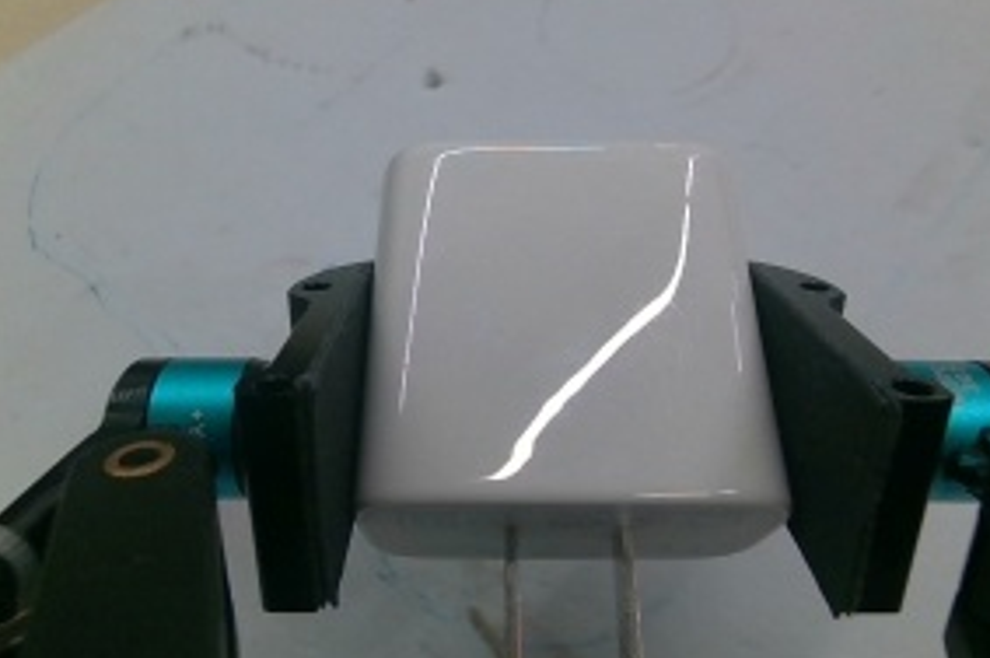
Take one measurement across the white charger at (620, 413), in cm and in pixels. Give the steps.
Real size: about 4.7 cm
Edge pixels: (369, 413), (771, 413)
Size in the image = 771 - 369 = 402 px
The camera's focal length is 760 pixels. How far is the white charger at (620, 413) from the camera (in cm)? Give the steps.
Depth = focal length * real size / size in the image = 760 * 4.7 / 402 = 8.9 cm
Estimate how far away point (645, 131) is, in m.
0.178
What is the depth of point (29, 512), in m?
0.072
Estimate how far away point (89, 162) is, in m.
0.181
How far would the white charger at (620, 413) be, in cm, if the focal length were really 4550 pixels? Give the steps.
Depth = focal length * real size / size in the image = 4550 * 4.7 / 402 = 53.2 cm
